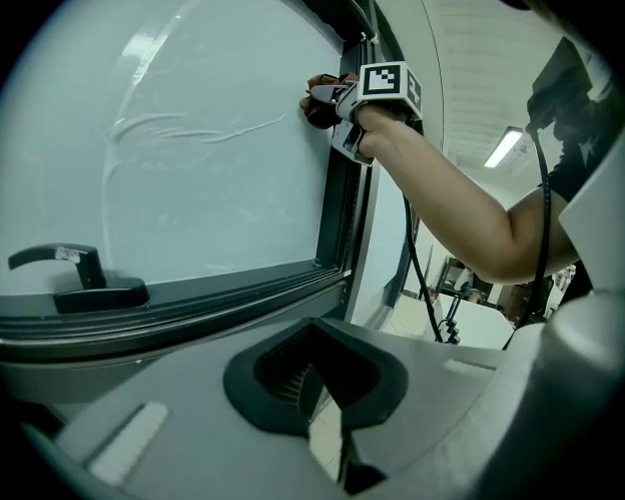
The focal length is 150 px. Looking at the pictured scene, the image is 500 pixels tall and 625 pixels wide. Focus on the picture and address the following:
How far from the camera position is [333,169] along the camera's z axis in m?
0.333

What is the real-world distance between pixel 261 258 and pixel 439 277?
137.45 inches

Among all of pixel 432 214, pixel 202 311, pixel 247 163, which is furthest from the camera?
pixel 247 163

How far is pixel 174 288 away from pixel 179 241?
0.060 meters

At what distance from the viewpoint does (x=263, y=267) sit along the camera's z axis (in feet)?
0.911

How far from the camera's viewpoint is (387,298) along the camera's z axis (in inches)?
77.60

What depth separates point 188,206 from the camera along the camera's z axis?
6.29 inches

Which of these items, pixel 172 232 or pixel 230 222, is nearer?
pixel 172 232

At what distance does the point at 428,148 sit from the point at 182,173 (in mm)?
317

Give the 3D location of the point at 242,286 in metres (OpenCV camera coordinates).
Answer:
(-0.098, 0.051, 0.200)

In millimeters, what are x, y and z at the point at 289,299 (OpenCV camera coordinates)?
(-38, 83, 247)

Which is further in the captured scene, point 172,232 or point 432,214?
point 432,214

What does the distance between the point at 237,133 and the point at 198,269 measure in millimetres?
207

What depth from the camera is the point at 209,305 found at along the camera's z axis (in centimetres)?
15.0

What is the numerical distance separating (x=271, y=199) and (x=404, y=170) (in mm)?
214

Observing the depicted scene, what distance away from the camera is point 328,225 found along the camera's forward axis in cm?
35.9

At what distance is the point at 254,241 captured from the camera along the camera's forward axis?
0.251m

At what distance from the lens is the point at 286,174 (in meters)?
0.263

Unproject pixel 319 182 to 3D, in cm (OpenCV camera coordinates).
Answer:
(1.5, -15.6, 33.3)

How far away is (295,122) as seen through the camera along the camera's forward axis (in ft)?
0.794

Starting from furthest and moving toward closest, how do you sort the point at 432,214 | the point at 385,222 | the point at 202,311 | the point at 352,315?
the point at 385,222, the point at 352,315, the point at 432,214, the point at 202,311

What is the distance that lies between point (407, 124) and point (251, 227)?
293mm

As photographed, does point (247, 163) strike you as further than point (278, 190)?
No
